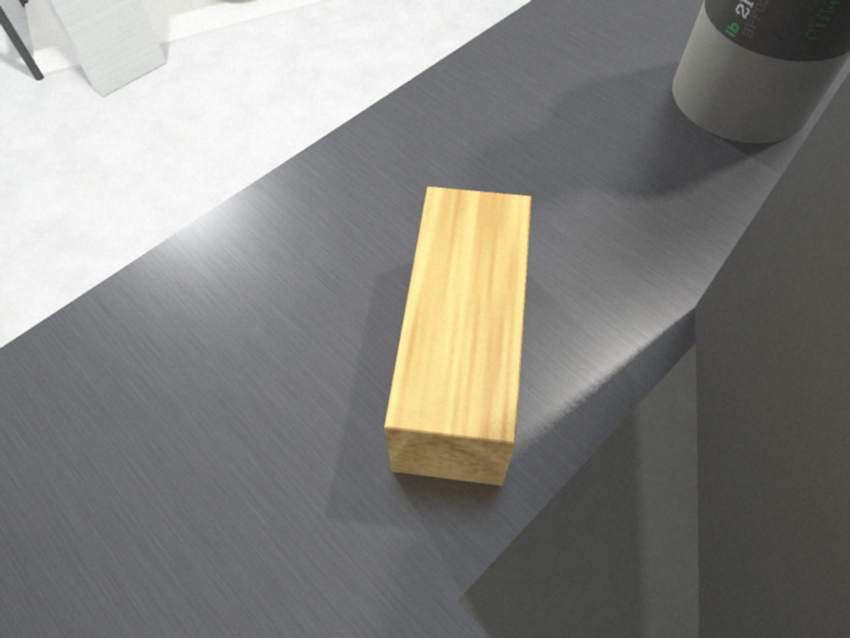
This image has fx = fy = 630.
<question>How far off is the block at (461,339) from whoever took this picture? Report lengths in centimeters. Round it. Don't use digits.</question>
<answer>Eighteen centimetres</answer>
<question>How far off is the surface at (300,390) from whoever took this picture? Report lengths in centimeters. Round it. Don't use digits.</question>
<answer>Twenty-one centimetres</answer>
<question>How far off is the surface at (306,85) from whoever took this picture? Report lengths in centimeters. Round it. Don't use digits.</question>
<answer>One hundred twenty-five centimetres</answer>
<question>How far off is the surface at (723,2) from whoever took this picture? Report lengths in centimeters. Round it. Don't use digits.</question>
<answer>Twenty-four centimetres</answer>
<question>How far off is the surface at (417,194) from whoever took this picture? Report lengths in centimeters. Round it. Don't use digits.</question>
<answer>Twenty-six centimetres</answer>
<question>How far off is the surface at (523,385) from whoever took this picture? Report lengths in centimeters. Round it. Don't use digits.</question>
<answer>Twenty-one centimetres</answer>
<question>So how far away from us is the surface at (235,339) in this picture? Report lengths in centimeters. Round it. Don't use digits.</question>
<answer>Twenty-two centimetres</answer>
<question>what depth is the surface at (797,175) at
Report lengths in centimeters. Round it. Don't use digits.</question>
<answer>Sixteen centimetres</answer>
